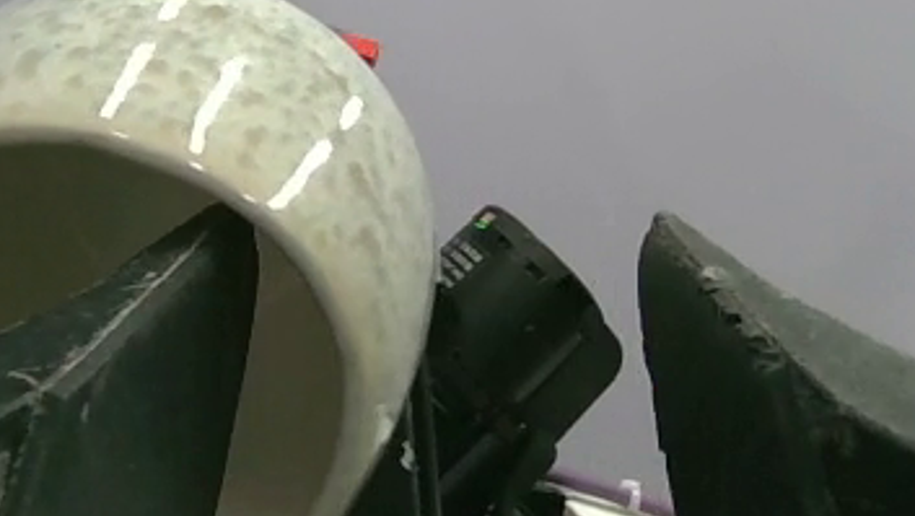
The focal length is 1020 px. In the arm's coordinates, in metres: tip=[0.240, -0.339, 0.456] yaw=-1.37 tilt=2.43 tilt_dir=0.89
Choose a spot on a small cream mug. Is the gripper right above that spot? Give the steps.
Small cream mug: pixel (117, 102)
Spot straight below the gripper: (335, 426)
Offset right in the picture ~ -0.041 m
Offset up in the picture ~ -0.027 m, ignoring height (the point only appears above the landing spot because of the viewpoint)
Picture right, in the arm's axes = (cos(yaw), sin(yaw)) = (cos(-1.37), sin(-1.37)) = (0.199, -0.980)
Picture up, in the arm's axes = (-sin(yaw), cos(yaw)) = (0.980, 0.199)
Move = offset right * picture right + offset up * picture up = -0.041 * (0.199, -0.980) + (-0.027) * (0.980, 0.199) = (-0.035, 0.035) m
New position = tip + move = (0.240, -0.339) + (-0.035, 0.035) = (0.205, -0.304) m
Distance to move = sqrt((-0.035)**2 + 0.035**2) = 0.049 m
Lined up (within 0.02 m)? 0.049 >= 0.02, so no
